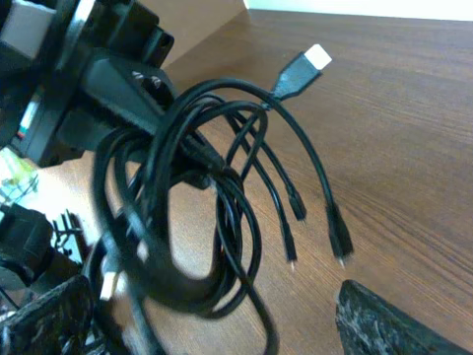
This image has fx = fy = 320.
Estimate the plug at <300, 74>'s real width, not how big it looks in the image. Approximately 0.017 m
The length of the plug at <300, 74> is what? Approximately 0.037 m
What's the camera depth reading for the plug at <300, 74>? Approximately 0.183 m
